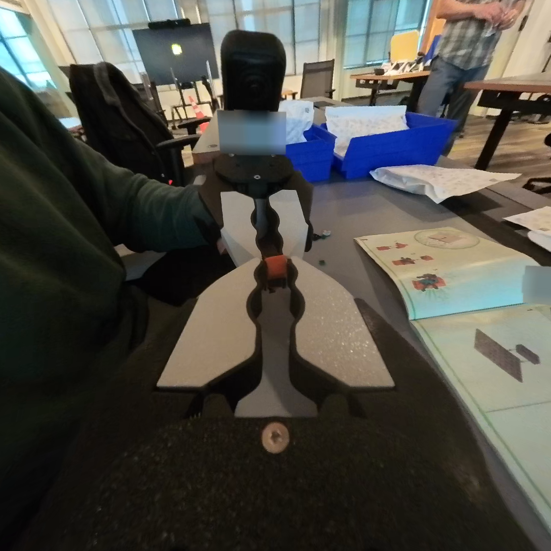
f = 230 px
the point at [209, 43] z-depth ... 4.400 m
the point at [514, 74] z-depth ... 3.535 m
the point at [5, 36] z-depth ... 4.312 m
